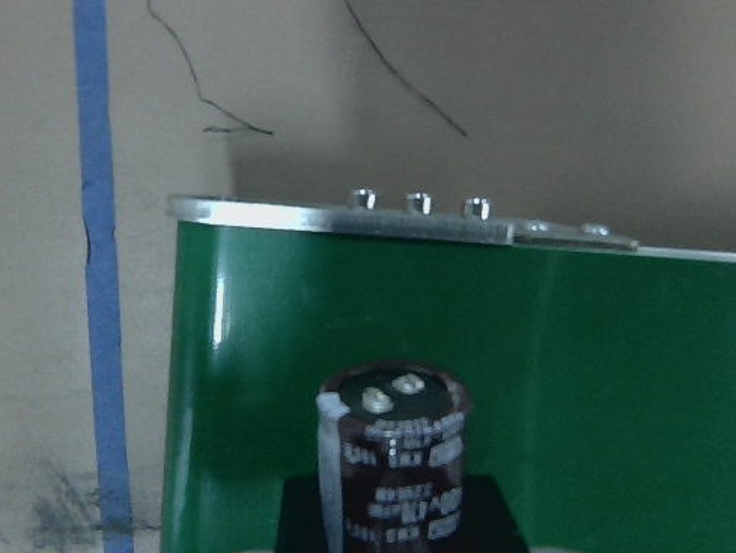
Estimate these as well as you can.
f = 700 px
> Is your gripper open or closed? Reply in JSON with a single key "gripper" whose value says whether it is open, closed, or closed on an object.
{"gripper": "closed on an object"}
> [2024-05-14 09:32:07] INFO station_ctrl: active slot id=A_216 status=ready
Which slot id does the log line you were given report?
A_216
> Looking at this photo, what's the depth of the capacitor located at (392, 485)? Reply in plain English.
13.0 centimetres.
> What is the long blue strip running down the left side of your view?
It looks like a strip of blue tape.
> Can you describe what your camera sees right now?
I see a cylindrical capacitor with printed white text at the bottom of the view, above a green conveyor-like surface with a metal edge. Behind it is a beige surface with a strip of blue tape on the left and some thin dark lines drawn or cracked across it.
